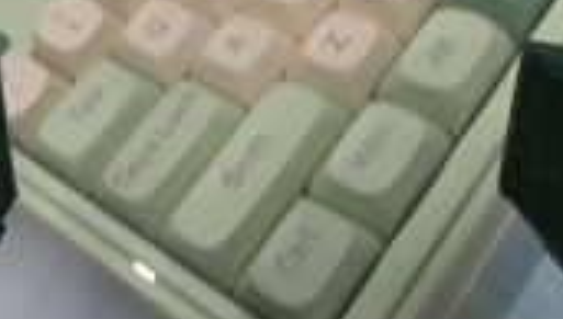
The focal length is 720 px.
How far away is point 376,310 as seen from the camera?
0.123m

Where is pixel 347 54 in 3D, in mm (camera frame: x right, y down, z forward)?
(12, -20, 139)

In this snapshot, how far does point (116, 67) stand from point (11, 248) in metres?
0.058

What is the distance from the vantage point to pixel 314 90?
14.1 centimetres

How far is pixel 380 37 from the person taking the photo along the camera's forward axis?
5.52 inches

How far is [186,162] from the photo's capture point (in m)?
0.138

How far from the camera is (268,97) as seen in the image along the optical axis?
140 mm

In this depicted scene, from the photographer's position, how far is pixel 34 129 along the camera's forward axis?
5.94 inches

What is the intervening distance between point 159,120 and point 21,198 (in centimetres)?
3.6

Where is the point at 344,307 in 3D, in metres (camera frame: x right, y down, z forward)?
(0.010, 0.025, 0.125)

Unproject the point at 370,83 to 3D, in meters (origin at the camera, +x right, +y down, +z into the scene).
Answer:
(0.017, -0.015, 0.140)

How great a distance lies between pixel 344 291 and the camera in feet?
0.404

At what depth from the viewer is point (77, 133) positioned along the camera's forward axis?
0.145 meters

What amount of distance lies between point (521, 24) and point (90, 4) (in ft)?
0.299

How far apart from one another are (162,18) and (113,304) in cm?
6.5

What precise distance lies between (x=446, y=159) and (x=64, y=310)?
9.2cm

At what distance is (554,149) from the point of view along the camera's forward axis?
9.7cm
